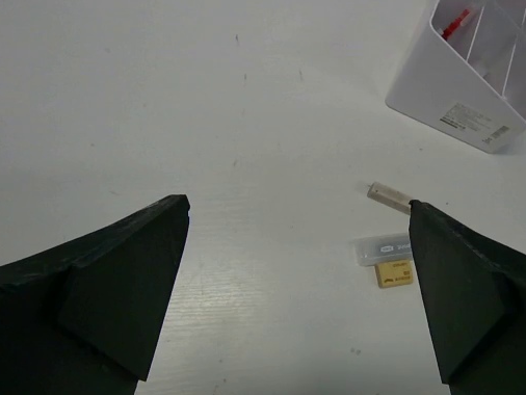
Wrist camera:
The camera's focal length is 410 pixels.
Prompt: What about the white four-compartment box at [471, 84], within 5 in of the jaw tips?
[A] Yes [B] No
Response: [B] No

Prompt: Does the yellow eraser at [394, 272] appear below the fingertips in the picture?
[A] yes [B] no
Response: [A] yes

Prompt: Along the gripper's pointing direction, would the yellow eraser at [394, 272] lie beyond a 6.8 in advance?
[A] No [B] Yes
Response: [A] No

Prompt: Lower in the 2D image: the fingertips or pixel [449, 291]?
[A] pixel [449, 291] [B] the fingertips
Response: [A] pixel [449, 291]

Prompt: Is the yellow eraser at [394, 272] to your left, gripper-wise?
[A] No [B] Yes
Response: [A] No

